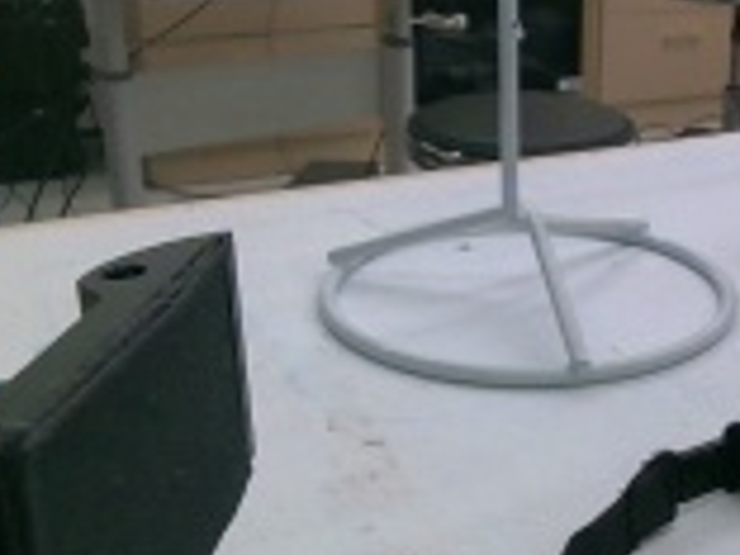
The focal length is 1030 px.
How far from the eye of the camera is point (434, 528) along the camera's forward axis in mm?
229

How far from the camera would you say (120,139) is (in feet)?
6.049

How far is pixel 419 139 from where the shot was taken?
134.8 cm

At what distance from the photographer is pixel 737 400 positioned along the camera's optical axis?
0.271m

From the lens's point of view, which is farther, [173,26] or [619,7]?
[619,7]

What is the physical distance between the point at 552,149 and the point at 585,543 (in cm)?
111.0

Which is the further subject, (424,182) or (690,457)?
(424,182)

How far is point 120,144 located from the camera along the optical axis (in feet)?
6.065

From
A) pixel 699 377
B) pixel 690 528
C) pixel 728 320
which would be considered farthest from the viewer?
pixel 728 320

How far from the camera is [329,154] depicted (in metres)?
2.650

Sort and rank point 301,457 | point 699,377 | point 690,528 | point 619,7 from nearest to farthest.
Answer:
1. point 690,528
2. point 301,457
3. point 699,377
4. point 619,7

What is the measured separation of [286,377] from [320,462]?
0.048m

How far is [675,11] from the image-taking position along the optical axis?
3.028 metres

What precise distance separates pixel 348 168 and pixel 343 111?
1.680ft

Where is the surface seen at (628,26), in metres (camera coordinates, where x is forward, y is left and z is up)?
(2.994, -0.777, 0.757)

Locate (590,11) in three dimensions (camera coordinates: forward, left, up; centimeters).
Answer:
(294.1, -64.8, 78.1)

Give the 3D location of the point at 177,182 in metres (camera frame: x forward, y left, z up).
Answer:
(2.693, 0.463, 0.240)

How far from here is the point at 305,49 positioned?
6.668 feet

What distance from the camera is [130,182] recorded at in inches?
73.96

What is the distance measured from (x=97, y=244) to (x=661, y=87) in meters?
2.940

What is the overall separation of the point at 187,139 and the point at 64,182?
0.934m

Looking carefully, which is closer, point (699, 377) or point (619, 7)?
point (699, 377)
